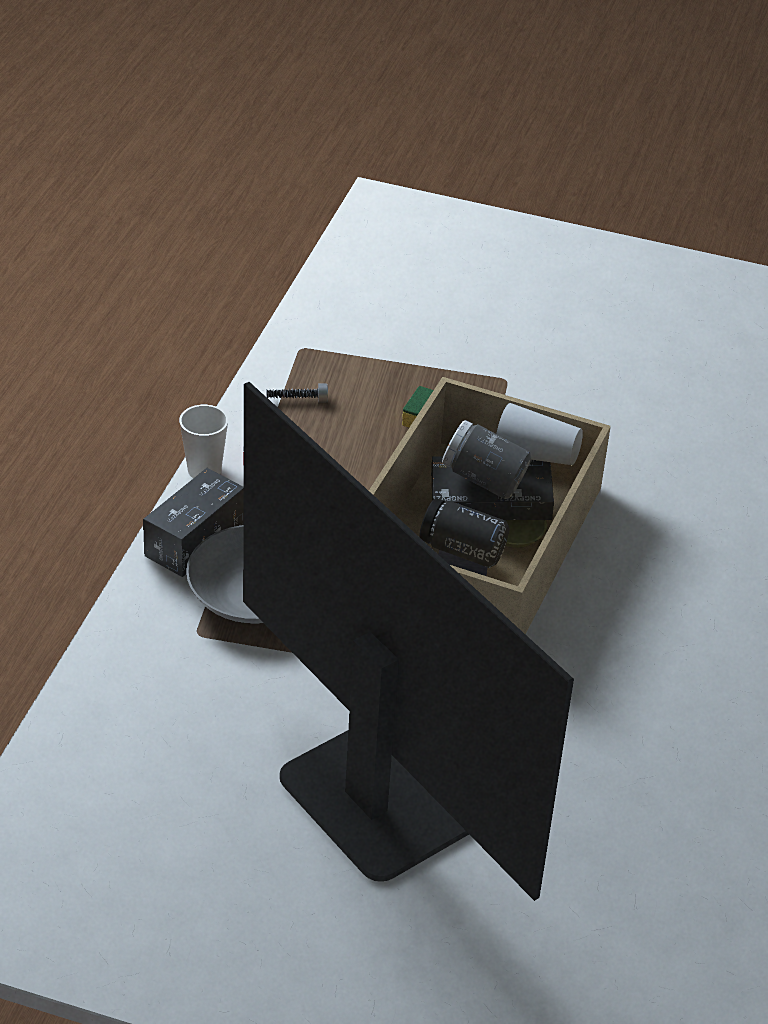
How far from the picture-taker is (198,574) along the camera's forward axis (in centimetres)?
284.6

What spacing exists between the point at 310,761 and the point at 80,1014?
1.473 ft

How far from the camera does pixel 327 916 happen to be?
8.058 ft

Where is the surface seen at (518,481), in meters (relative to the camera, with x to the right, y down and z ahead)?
(0.188, -0.043, 2.897)

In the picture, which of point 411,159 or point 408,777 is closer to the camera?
point 408,777

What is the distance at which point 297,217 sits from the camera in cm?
489.2

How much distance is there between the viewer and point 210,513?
9.408 ft

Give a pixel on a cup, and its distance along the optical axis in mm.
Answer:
[540,435], 2928 mm

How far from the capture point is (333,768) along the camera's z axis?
2.615m

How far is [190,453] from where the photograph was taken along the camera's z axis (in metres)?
2.992

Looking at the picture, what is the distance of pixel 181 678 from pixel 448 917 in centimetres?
50.9

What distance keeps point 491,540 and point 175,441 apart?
1.580 meters

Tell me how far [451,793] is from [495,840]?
8.1cm

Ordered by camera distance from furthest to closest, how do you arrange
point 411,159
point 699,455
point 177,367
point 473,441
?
1. point 411,159
2. point 177,367
3. point 699,455
4. point 473,441

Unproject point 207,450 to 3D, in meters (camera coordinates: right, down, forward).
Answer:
(-0.254, -0.089, 2.979)

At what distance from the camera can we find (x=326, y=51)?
17.970 ft

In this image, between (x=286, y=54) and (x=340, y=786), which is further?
(x=286, y=54)

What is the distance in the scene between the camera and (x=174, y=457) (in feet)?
13.866
